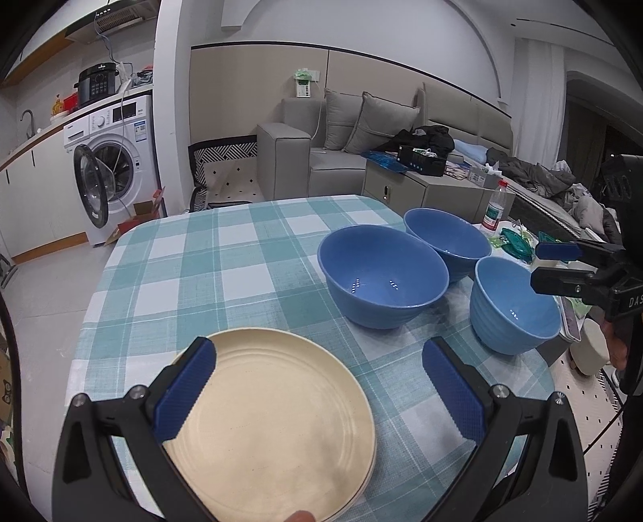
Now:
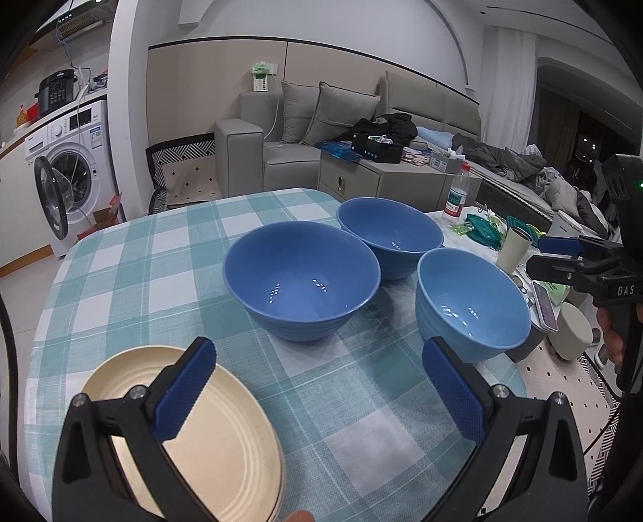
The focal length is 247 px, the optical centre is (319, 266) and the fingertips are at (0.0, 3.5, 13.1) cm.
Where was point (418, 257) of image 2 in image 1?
[474, 263]
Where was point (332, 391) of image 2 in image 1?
[405, 373]
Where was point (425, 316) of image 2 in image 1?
[482, 313]
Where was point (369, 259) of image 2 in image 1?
[437, 262]
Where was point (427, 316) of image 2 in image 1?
[485, 313]
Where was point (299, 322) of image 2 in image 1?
[394, 308]
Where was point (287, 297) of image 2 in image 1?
[368, 291]
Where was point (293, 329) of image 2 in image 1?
[387, 314]
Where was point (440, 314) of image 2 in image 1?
[498, 311]
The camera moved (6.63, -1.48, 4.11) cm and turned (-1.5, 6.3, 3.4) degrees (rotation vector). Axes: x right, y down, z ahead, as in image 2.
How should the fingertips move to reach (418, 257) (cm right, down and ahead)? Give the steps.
Same point in image 1: (474, 263)
Lens distortion: too large to triangulate
Depth by eye ≈ 29.6 cm
Right of the camera ≈ 12.6 cm
Down from the camera ≈ -1.1 cm
From the fingertips = (right, down, depth) − fingertips = (12.6, -1.1, 29.6) − (0.0, 3.5, 13.1) = (12.6, -4.6, 16.5) cm
Would closing now pinch that exact spot? no
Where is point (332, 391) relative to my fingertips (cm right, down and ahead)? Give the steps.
Same point in image 1: (405, 373)
Lens distortion: too large to triangulate
Depth by eye ≈ 23.2 cm
Right of the camera ≈ 1.3 cm
Down from the camera ≈ 12.9 cm
From the fingertips = (right, down, depth) − fingertips = (1.3, 12.9, 23.2) − (0.0, 3.5, 13.1) = (1.3, 9.4, 10.1) cm
Would closing now pinch that exact spot? no
